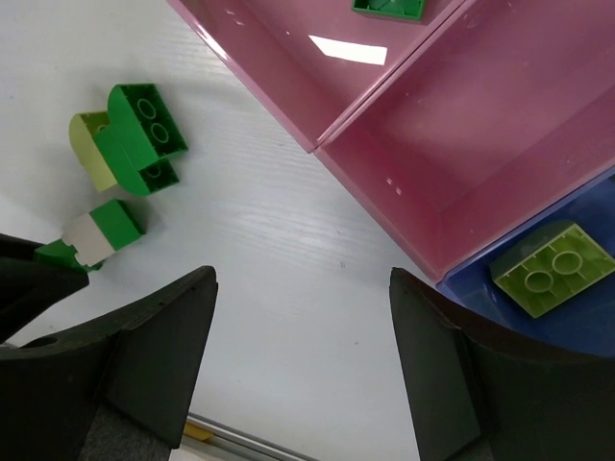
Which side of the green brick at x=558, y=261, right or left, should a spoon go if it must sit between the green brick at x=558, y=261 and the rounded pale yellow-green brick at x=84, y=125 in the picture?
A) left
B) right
A
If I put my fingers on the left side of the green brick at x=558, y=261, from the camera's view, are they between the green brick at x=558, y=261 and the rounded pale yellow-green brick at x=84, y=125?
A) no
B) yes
B
